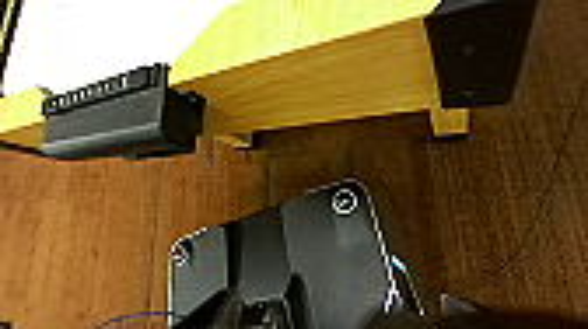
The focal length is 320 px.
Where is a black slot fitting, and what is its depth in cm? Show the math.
Position in the image: (113, 110)
Opposite edges: (122, 75), (122, 152)
Apparent size = 152 - 75 = 77 px
Physical size ≈ 7.9 cm
Distance from the camera = focal length * physical size / apparent size = 320 * 7.9 / 77 = 32.8 cm
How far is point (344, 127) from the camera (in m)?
1.056
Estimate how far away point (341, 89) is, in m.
0.278
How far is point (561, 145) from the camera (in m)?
0.775
